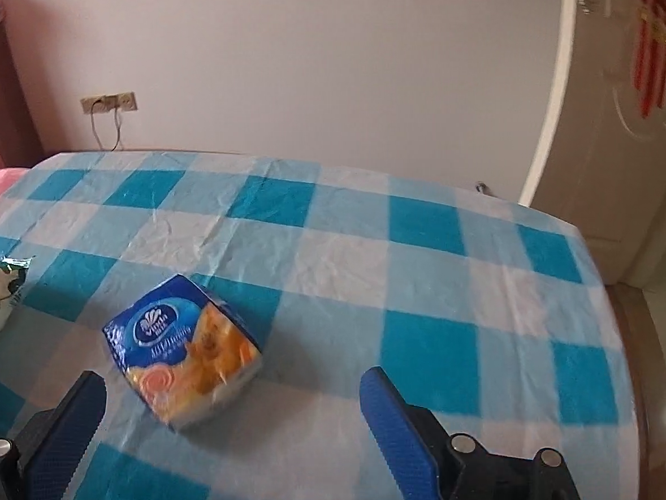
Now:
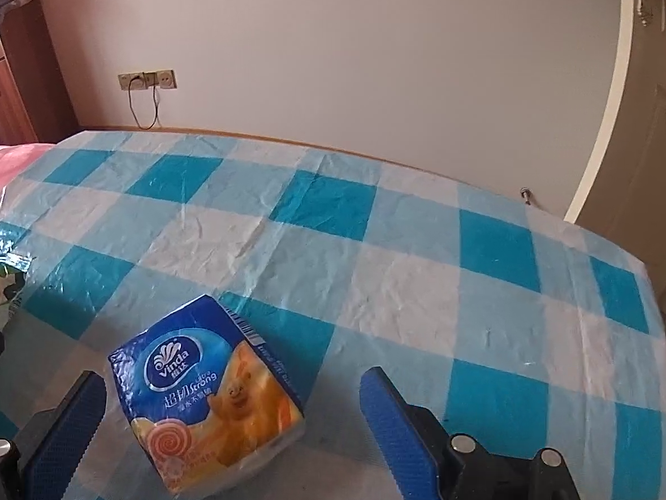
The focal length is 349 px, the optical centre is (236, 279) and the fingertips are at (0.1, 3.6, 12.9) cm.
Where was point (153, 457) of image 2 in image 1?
[145, 396]
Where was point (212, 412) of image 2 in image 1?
[189, 354]
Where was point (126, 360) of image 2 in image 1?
[117, 328]
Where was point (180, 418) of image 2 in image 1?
[164, 362]
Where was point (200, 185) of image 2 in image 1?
[167, 193]
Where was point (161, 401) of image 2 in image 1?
[149, 353]
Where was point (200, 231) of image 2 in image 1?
[170, 229]
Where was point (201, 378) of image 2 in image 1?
[178, 332]
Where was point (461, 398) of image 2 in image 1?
[395, 341]
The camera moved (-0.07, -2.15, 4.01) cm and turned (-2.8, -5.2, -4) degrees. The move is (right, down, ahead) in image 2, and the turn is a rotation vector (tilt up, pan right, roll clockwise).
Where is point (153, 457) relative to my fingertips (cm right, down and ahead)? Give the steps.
In image 1: (145, 396)
Lens distortion: too large to triangulate
Estimated depth ≈ 11.0 cm
Right of the camera ≈ -3.0 cm
Down from the camera ≈ 6.3 cm
Offset = (right, down, depth) - fingertips = (-3.0, 6.3, 11.0) - (0.1, 3.6, 12.9) = (-3.1, 2.7, -1.9) cm
Would closing now pinch that exact spot? no
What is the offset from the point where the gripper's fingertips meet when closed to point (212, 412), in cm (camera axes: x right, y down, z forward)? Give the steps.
In image 1: (189, 354)
Lens distortion: small
Without the rotation = (189, 354) rotated by (2.8, 5.2, 4) degrees = (217, 333)
Shift in y = 333 - 412 = -79 px
Pixels from centre = 333 - 279 = 54 px
Depth = (focal length · move down - pixels from centre · move ahead) / shift = (349 · (-2.15) - 54 · 4.01) / (-79) = (-750.35 - 216.54) / (-79) = -966.89 / (-79) = 12.2 cm
Right of the camera ≈ -0.9 cm
Down from the camera ≈ 4.9 cm
Offset = (right, down, depth) - fingertips = (-0.9, 4.9, 12.2) - (0.1, 3.6, 12.9) = (-1.0, 1.3, -0.7) cm
Would closing now pinch that exact spot? maybe
